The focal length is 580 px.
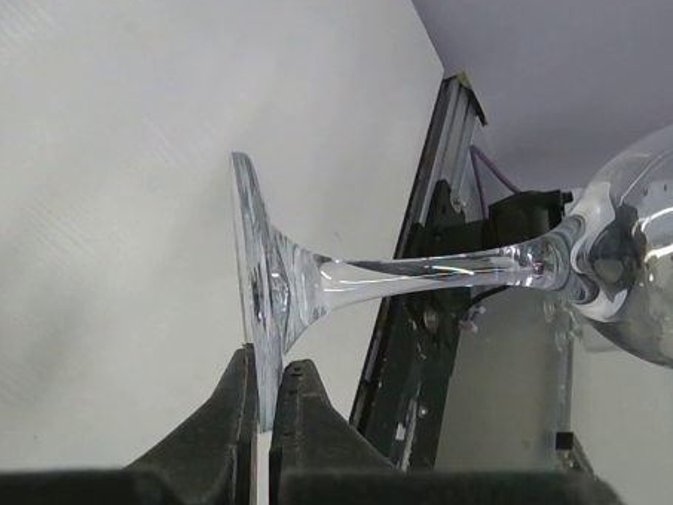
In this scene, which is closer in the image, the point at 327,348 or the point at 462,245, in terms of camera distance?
the point at 327,348

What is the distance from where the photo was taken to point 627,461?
2032 mm

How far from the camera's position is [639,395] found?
2183 millimetres

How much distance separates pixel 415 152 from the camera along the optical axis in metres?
0.674

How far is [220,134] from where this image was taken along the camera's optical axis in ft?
1.323

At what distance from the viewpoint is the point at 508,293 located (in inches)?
34.20

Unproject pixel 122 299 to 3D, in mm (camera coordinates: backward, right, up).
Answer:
(-310, -116, -25)

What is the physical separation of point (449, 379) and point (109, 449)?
0.429 metres

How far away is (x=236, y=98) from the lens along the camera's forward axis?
1.393 ft

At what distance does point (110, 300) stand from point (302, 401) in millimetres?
227

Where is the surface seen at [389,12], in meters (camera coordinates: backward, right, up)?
(-0.683, 0.060, 0.271)

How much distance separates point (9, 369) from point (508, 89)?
748 mm

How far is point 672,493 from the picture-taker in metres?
1.917

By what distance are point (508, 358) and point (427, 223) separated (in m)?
0.280

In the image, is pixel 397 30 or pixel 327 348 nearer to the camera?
pixel 327 348

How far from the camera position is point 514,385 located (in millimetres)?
824

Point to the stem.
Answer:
(425,277)
